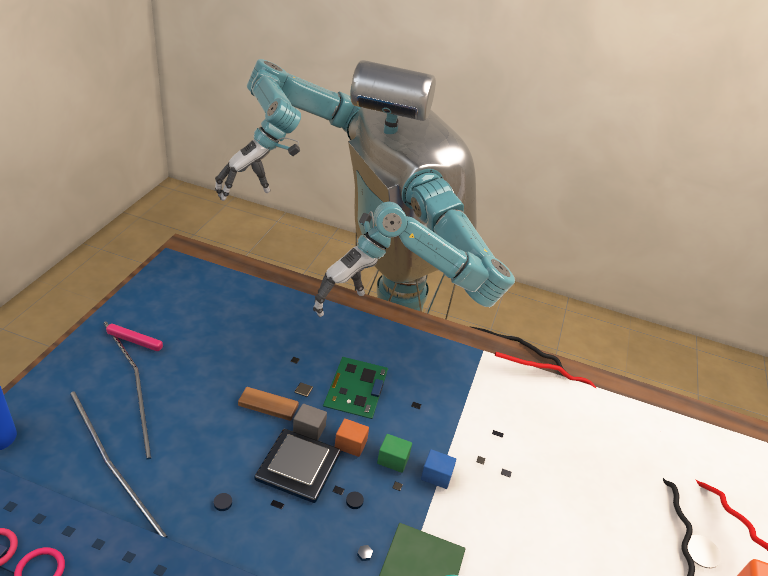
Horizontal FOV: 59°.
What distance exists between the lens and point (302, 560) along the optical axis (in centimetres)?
128.0

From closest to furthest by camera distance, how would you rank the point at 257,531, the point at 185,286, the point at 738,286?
the point at 257,531 < the point at 185,286 < the point at 738,286

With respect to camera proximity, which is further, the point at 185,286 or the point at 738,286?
the point at 738,286

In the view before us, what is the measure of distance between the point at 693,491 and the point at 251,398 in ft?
3.32

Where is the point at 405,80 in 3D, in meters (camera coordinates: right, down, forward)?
(0.053, -0.514, 1.678)

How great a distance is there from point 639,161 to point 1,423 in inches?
95.69

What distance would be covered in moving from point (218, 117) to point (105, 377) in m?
2.07

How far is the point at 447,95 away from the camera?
2.88m

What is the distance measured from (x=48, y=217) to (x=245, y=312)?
5.134 ft

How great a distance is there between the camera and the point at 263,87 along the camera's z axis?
1760 mm

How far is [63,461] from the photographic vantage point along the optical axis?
4.540 ft

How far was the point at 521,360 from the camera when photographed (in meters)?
1.71

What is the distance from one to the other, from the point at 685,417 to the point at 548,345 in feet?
4.26

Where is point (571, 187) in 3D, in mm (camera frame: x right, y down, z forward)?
(813, -436, 2936)

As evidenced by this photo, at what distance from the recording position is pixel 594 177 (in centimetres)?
287.5

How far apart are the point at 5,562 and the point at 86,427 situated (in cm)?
31.6

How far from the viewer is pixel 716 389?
288.6 cm

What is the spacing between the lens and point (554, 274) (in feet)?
10.55

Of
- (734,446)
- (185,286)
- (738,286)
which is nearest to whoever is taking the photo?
(734,446)

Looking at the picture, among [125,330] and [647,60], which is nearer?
[125,330]

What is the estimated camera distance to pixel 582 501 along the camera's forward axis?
4.773 ft

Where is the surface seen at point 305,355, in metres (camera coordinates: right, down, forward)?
(-0.196, 0.169, 1.695)

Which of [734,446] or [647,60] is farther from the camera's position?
[647,60]
